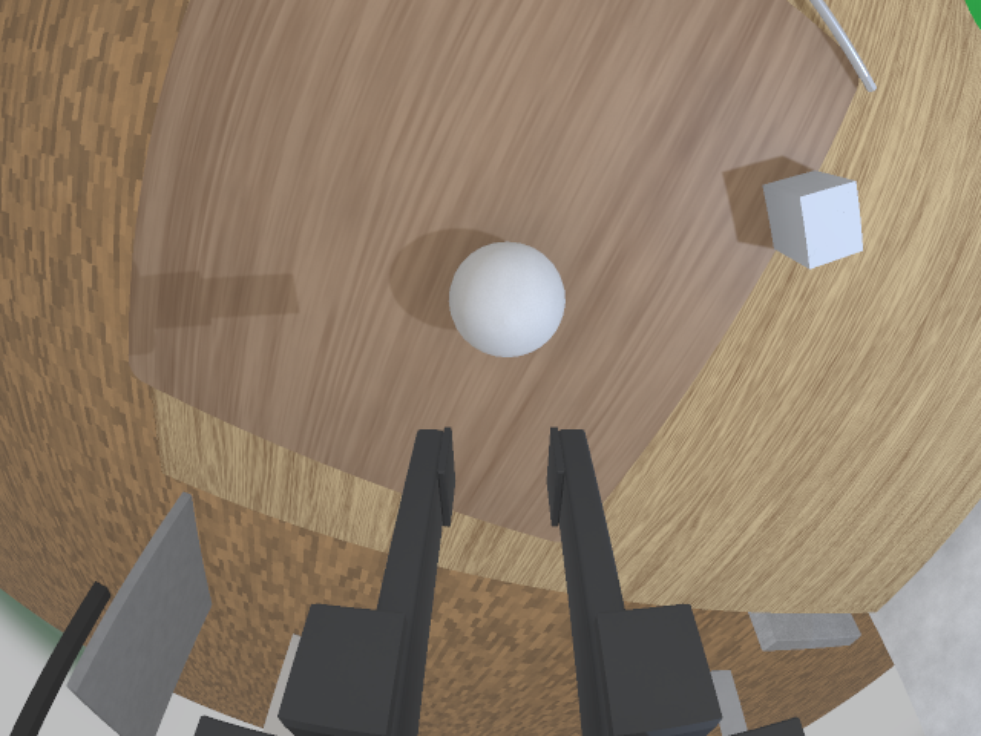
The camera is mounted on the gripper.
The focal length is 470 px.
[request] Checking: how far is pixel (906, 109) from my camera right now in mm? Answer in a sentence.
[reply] That's 187 millimeters.
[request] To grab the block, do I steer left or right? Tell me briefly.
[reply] Right, as far as I can tell.
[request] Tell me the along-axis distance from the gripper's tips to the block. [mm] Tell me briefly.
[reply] Roughly 101 millimeters.
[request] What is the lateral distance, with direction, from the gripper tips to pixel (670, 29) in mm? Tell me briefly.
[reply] Looks like 86 millimeters to the right.
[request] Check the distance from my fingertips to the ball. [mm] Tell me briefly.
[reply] Looks like 87 millimeters.
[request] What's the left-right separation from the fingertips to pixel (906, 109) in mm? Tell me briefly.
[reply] For pixel (906, 109): 260 millimeters to the right.
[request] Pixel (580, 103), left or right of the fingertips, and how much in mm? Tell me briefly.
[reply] Close to 39 millimeters to the right.
